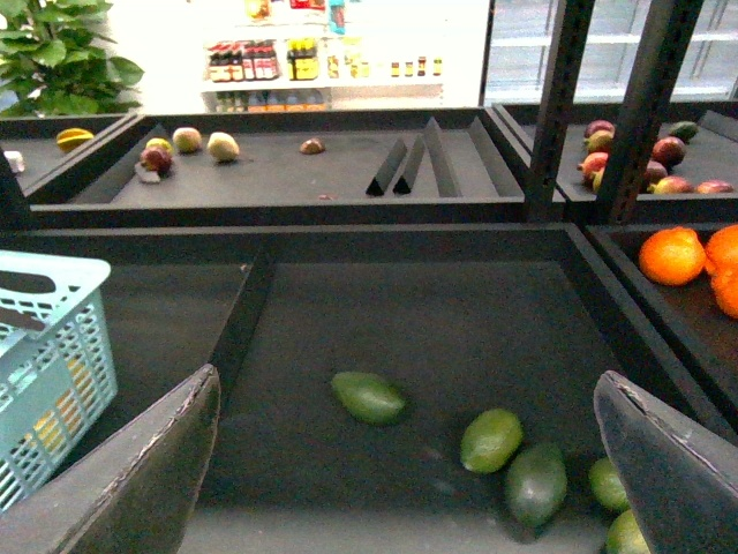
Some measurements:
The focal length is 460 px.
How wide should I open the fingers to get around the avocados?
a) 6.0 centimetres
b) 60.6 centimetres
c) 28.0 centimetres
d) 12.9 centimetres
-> a
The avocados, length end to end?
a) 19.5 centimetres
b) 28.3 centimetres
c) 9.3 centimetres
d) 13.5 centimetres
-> c
